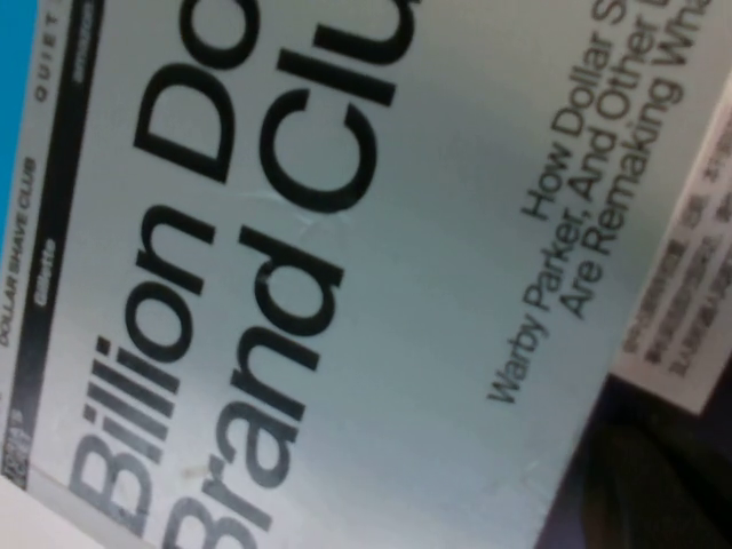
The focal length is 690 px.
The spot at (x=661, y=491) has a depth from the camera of 3.6 in.
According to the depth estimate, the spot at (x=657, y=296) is 4.9 in from the camera.
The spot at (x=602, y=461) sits 4.3 in from the camera.
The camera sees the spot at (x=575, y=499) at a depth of 5.3 in.
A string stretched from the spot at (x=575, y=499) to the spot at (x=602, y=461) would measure 1.1 in.
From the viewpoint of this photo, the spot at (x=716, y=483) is 3.7 in away.
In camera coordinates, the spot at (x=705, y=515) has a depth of 3.4 in.
